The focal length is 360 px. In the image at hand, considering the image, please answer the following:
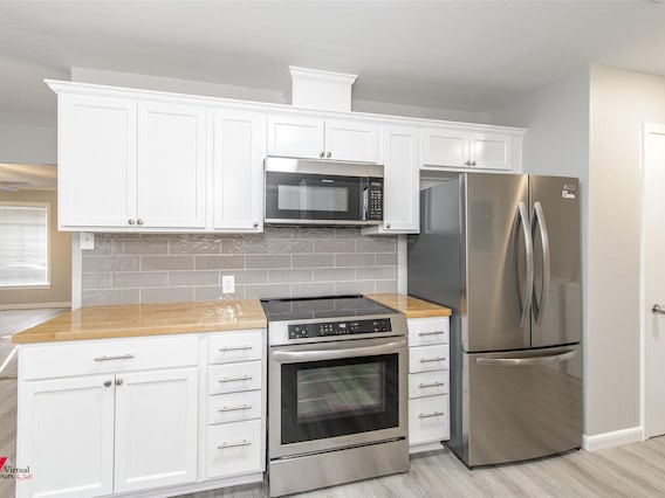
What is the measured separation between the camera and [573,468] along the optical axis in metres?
2.20

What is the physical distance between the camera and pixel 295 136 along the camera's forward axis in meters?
2.42

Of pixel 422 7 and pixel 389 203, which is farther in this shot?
pixel 389 203

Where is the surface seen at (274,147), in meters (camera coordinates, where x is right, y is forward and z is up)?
(-0.38, 2.39, 0.67)

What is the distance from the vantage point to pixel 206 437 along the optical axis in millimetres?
1936

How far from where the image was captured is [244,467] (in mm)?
1982

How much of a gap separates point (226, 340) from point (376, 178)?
1384mm

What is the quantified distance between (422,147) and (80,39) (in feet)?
7.39

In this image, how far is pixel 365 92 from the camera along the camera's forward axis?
9.50 ft

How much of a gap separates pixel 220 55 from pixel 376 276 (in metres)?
1.92

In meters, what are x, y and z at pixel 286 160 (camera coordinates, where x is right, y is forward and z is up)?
(-0.29, 2.27, 0.55)

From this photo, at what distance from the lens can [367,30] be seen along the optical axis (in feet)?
6.65

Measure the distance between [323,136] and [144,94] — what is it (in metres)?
1.11

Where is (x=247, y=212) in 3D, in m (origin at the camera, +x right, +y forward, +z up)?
(-0.55, 2.37, 0.24)

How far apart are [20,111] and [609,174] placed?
4820mm

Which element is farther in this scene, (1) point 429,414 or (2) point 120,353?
(1) point 429,414

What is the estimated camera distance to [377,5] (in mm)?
1807

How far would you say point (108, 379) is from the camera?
1.81 meters

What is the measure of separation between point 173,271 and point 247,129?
1.12 meters

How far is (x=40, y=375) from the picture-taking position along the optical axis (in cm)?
174

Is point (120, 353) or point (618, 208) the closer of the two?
point (120, 353)
